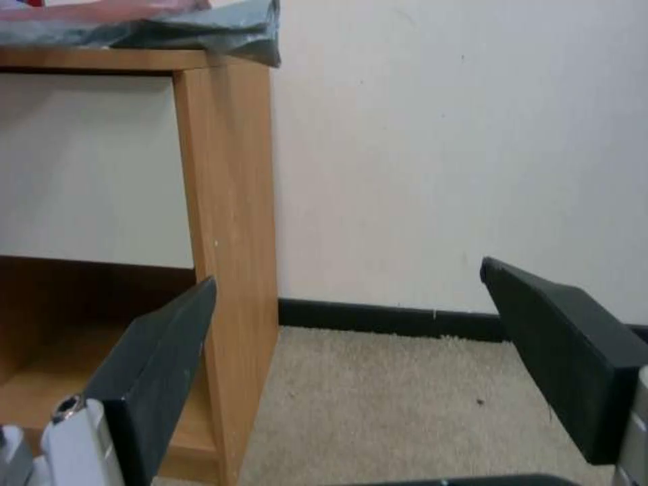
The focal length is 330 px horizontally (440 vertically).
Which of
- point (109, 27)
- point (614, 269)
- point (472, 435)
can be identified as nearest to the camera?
point (109, 27)

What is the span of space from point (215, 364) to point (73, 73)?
0.915 ft

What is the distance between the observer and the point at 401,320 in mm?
784

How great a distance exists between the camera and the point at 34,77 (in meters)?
0.313

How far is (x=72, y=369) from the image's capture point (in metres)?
0.551

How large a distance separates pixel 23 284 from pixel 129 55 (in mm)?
450

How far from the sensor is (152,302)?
0.695 m

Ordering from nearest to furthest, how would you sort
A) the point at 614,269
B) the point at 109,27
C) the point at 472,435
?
the point at 109,27 → the point at 472,435 → the point at 614,269

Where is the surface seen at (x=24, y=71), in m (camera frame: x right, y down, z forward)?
(-0.290, -0.126, 0.315)

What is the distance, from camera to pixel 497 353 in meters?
0.749

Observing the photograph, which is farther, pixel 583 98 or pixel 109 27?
pixel 583 98

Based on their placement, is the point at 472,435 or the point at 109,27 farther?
the point at 472,435

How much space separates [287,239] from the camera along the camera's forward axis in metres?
0.743

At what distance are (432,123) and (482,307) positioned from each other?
35.9 cm

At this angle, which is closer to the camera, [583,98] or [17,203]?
[17,203]

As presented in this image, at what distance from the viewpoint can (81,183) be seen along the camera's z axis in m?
0.354

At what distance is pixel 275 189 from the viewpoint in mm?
703

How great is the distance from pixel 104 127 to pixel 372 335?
614 millimetres

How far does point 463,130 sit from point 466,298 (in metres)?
0.299

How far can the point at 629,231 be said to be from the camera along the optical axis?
69.6 cm

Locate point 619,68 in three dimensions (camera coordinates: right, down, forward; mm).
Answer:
(546, -244, 597)

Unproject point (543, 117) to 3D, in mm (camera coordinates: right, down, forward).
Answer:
(430, -186, 632)

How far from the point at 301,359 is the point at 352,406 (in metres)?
0.142
